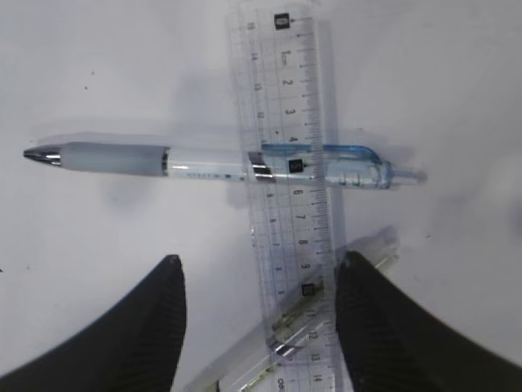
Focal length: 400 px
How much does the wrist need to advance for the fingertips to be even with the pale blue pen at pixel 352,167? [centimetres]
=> Depth-wise, along the approach, the pale blue pen at pixel 352,167 lies in front of the fingers by 3.8 centimetres.
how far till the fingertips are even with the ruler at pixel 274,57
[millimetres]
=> For the fingertips to be even with the ruler at pixel 274,57, the arm must advance 54 millimetres.
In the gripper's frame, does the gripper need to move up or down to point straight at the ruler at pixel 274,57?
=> In the gripper frame, pointing straight at the ruler at pixel 274,57 requires the gripper to move up.
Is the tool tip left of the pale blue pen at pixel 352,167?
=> Yep.
